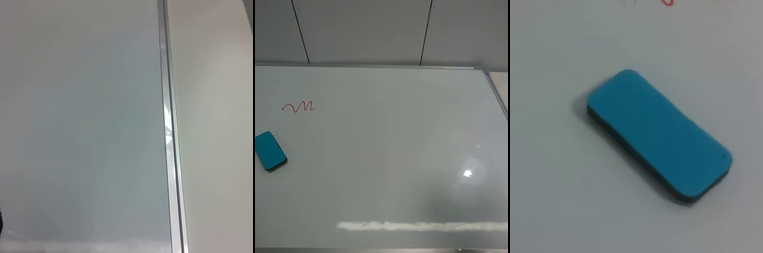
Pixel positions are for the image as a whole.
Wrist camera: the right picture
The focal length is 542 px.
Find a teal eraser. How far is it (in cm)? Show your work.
Pixel: (660, 135)
Opposite edges: (605, 82), (714, 186)
Size in the image = sqrt((714 - 605)^2 + (186 - 82)^2) = 151 px
Physical size ≈ 11.0 cm
Depth = focal length * physical size / size in the image = 542 * 11.0 / 151 = 39.5 cm
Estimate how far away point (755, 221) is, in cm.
36.2
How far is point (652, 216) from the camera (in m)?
0.359
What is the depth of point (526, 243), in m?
0.343
